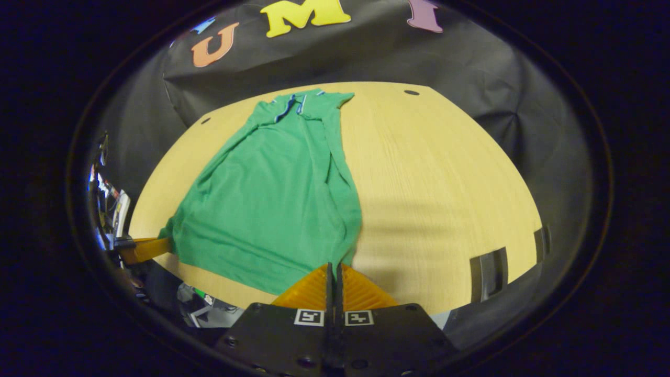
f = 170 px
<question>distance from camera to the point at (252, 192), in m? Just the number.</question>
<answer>0.228</answer>
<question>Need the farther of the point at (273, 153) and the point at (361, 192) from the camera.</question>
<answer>point at (273, 153)</answer>
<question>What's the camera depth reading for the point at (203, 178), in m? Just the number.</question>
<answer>0.243</answer>
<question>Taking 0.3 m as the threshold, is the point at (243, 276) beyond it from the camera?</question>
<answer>No.</answer>
